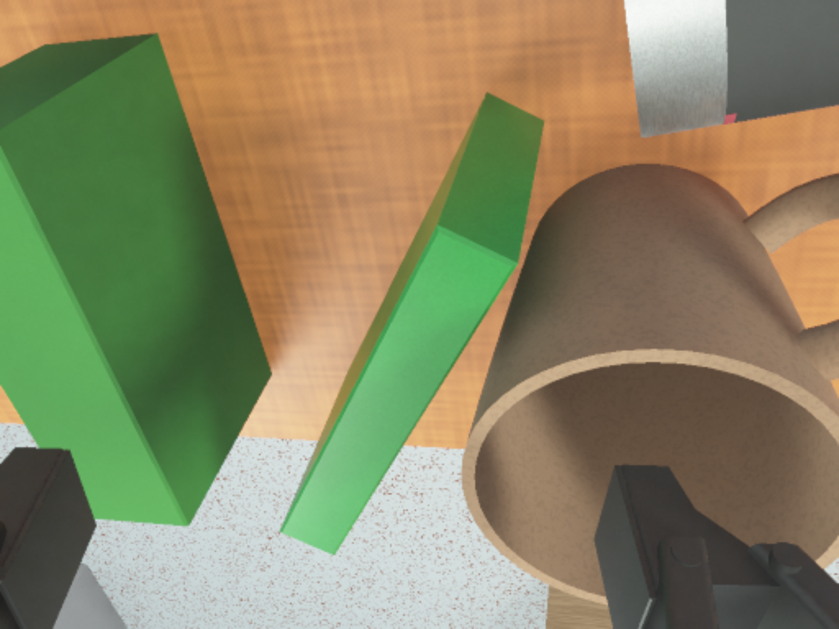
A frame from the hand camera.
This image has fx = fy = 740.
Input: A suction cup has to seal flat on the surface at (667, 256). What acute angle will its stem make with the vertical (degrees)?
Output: 86°
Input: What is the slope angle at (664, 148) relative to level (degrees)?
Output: 0°
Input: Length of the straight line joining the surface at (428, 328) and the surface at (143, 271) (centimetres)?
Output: 8 cm
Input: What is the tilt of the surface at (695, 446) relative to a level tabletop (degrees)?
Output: 86°
